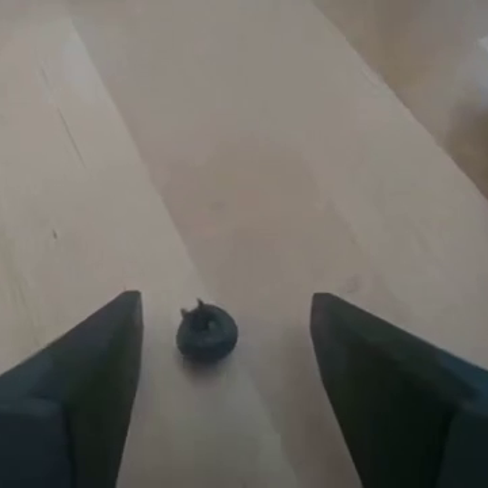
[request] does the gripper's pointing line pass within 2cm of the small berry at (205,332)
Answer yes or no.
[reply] yes
